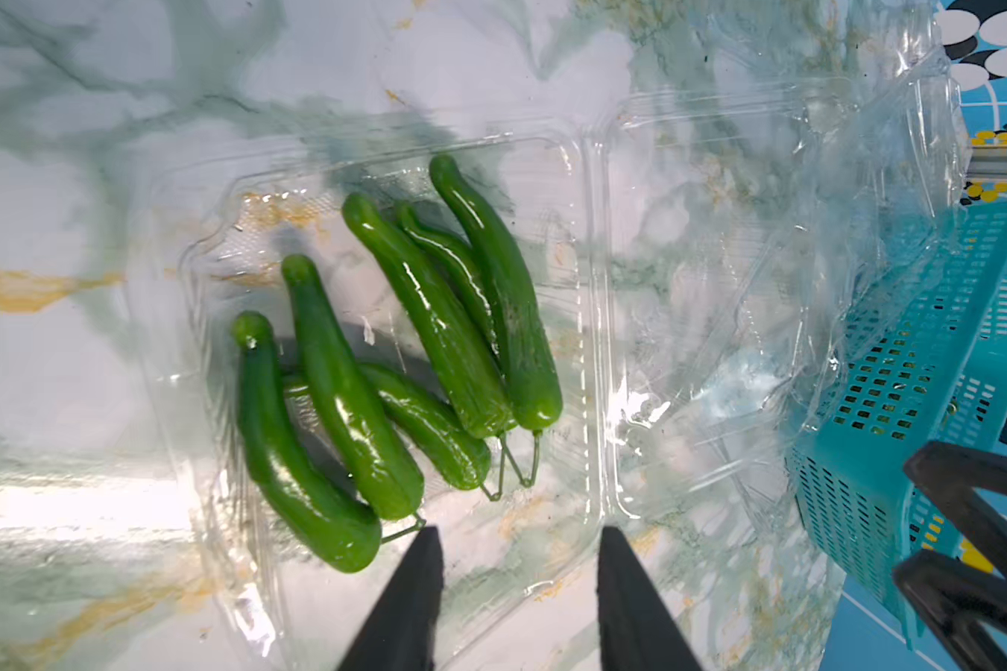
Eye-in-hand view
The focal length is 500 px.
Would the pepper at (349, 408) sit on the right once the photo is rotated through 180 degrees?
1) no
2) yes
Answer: 2
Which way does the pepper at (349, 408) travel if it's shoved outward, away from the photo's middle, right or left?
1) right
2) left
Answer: 2
